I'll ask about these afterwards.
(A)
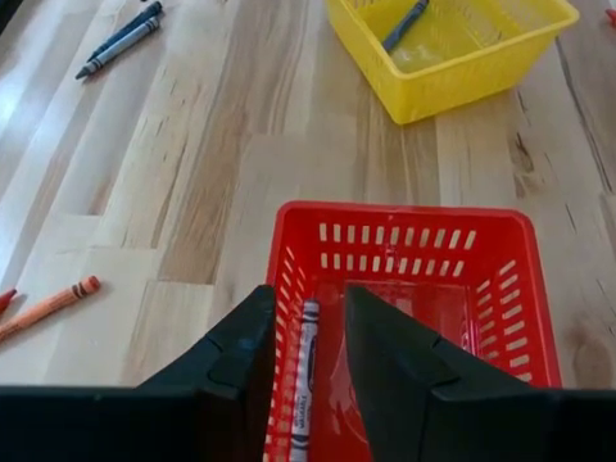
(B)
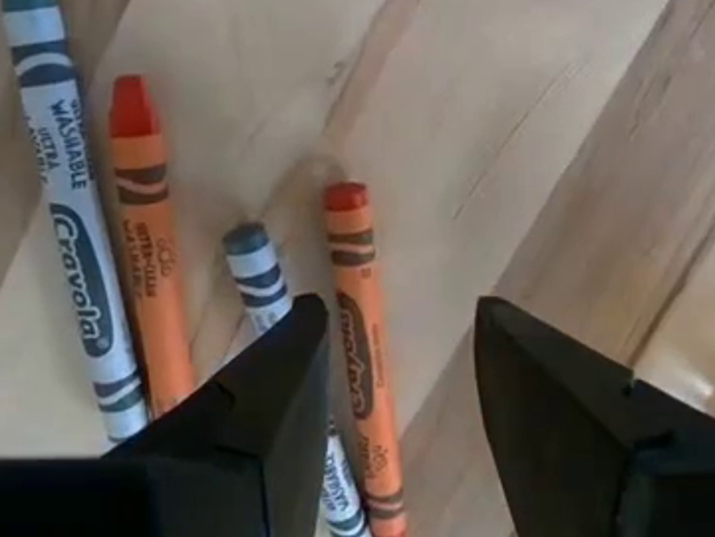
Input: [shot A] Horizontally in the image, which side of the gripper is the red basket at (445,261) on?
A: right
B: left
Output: A
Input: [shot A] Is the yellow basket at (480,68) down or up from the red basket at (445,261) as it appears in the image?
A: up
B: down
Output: A
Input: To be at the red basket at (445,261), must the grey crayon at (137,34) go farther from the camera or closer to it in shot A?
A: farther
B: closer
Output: B
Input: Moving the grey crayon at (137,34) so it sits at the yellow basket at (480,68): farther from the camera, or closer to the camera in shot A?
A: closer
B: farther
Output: A
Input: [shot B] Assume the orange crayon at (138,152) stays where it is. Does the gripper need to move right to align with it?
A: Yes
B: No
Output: B
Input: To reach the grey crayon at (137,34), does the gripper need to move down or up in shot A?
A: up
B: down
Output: A
